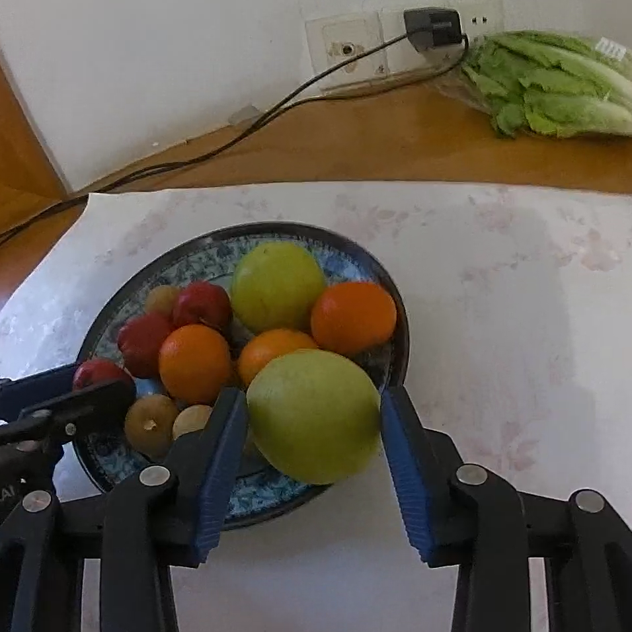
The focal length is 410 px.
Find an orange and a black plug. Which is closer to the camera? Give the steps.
Orange: at (354, 316), depth ≈ 15.8 cm
Black plug: at (431, 27), depth ≈ 34.1 cm
Compare the depths: 15.8 < 34.1
Answer: orange
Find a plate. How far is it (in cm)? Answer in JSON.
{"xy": [266, 492], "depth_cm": 14.3}
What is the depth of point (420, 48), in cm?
41.8
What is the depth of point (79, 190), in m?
0.434
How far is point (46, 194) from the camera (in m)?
0.410
